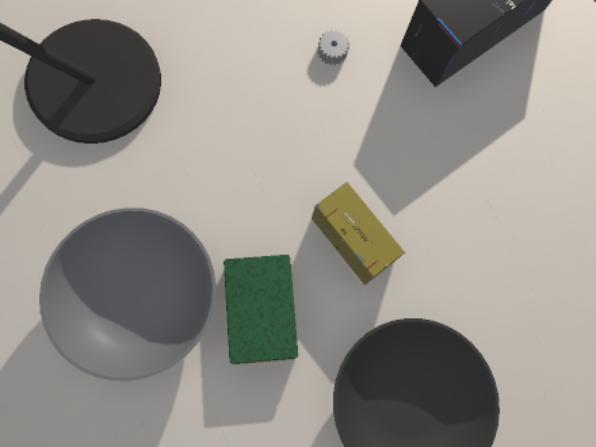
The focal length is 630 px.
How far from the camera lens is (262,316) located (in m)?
0.573

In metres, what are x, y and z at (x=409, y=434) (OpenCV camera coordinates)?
(0.103, 0.194, 0.581)

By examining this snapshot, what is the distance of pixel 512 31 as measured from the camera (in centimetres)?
68.5

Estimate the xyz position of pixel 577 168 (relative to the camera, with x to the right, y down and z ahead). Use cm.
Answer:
(29.2, -5.7, 65.7)

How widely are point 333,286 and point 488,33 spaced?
0.290 meters

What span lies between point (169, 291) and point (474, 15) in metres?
0.389

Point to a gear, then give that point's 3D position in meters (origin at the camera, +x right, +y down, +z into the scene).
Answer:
(333, 48), at (0.037, -0.183, 0.656)

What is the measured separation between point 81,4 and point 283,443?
49.3 cm

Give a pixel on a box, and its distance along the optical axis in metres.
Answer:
[488, 2], 0.598 metres

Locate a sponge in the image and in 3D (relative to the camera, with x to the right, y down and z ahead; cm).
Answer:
(260, 309), at (-3.4, 7.8, 57.5)

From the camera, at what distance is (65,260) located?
569 millimetres

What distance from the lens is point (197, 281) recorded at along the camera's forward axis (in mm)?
590

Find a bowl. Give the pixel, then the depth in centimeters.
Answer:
(416, 405), 58.8 centimeters

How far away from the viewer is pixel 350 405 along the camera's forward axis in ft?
1.876

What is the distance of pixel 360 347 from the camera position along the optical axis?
1.867 feet

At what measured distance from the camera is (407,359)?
597mm

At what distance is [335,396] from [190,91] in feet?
1.108

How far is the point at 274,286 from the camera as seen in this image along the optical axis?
0.580 m
